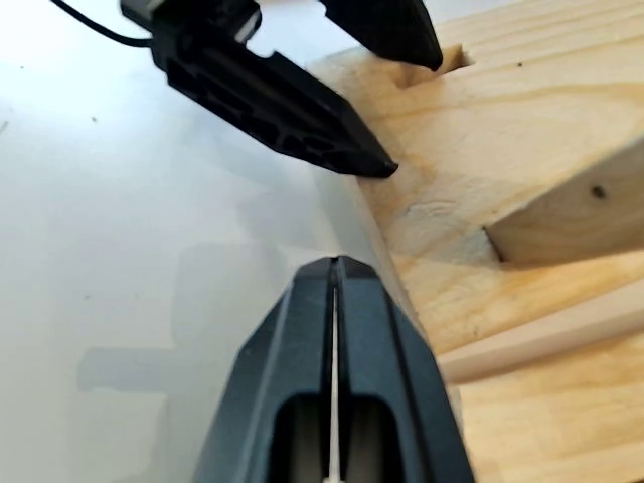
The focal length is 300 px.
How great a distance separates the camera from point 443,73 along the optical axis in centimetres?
14.1

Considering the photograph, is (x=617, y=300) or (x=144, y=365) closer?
(x=617, y=300)

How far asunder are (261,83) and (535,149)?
10.3 cm

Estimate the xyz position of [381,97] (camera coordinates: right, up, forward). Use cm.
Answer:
(2.4, 6.9, 13.3)

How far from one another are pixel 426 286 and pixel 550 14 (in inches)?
5.89

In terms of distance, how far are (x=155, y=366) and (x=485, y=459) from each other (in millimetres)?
117

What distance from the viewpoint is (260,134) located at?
10.8 centimetres

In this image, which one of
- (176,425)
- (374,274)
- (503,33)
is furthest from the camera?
(503,33)

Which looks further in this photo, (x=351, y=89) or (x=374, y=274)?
(x=351, y=89)

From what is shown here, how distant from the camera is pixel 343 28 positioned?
13.8 centimetres

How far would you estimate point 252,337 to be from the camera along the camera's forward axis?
67mm

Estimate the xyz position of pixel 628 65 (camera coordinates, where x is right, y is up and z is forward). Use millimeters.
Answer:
(130, 82, 127)

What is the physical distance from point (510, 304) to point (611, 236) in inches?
1.39

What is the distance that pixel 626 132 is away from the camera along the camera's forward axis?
11.4cm

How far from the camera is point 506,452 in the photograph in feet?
0.291

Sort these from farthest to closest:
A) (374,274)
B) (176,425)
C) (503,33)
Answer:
(503,33), (176,425), (374,274)

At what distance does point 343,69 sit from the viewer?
0.141 metres

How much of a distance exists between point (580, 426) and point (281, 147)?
12.8cm

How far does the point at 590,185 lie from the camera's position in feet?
0.209

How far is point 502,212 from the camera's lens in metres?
0.107

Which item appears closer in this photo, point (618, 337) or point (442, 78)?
point (618, 337)

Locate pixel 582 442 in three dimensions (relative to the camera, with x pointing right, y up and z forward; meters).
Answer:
(0.073, -0.054, 0.087)
